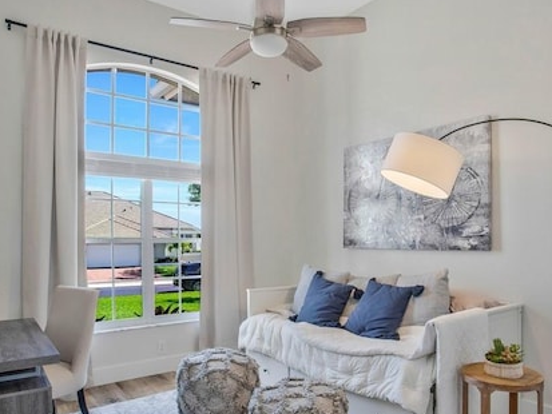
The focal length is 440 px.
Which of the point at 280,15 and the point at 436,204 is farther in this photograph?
the point at 436,204

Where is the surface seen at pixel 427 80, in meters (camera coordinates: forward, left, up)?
(3.72, -1.28, 1.06)

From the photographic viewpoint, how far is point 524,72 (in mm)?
3057

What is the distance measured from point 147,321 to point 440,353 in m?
2.85

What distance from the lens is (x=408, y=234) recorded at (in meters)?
3.71

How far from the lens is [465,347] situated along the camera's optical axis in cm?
238

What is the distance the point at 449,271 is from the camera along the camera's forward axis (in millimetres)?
3410

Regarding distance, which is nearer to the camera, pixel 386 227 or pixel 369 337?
pixel 369 337

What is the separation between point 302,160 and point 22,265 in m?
2.91

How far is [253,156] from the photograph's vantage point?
4.78m

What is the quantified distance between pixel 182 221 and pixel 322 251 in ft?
4.90

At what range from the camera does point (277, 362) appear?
3344 mm

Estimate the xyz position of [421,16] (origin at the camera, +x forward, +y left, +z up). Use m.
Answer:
(3.81, -1.25, 1.62)

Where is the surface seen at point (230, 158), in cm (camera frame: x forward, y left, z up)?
(450, 45, 48)

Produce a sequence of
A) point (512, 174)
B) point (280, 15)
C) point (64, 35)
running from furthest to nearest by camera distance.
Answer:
point (64, 35), point (512, 174), point (280, 15)

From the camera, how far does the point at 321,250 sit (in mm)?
4679

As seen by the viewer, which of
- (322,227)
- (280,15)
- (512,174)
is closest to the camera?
(280,15)

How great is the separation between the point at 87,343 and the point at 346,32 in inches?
98.0

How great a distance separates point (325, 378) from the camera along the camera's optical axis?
9.16 ft

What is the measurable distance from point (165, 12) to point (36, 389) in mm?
3649

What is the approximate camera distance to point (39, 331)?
2.54 metres

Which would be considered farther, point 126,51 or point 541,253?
point 126,51

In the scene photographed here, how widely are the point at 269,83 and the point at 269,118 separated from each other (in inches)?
15.0
